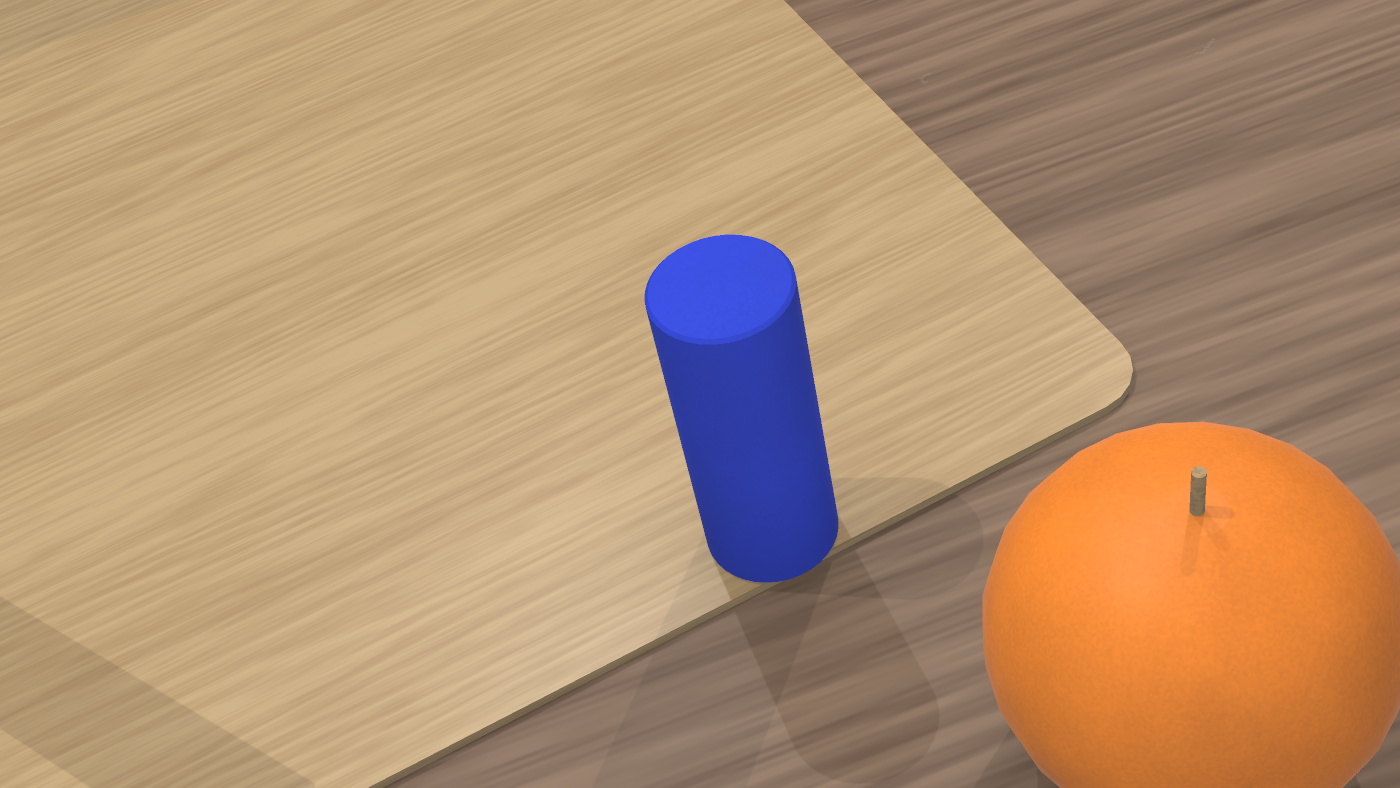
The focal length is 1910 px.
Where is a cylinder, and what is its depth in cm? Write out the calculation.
Position in the image: (745, 404)
Endpoints: (677, 426), (815, 391)
Size in the image = √((815 - 677)² + (426 - 391)²) = 142 px
Real size ≈ 2.8 cm
Distance from the camera = focal length × real size / size in the image = 1910 × 2.8 / 142 = 37.7 cm
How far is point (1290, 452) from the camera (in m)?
0.333
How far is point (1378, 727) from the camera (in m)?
0.320
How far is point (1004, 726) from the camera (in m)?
0.376
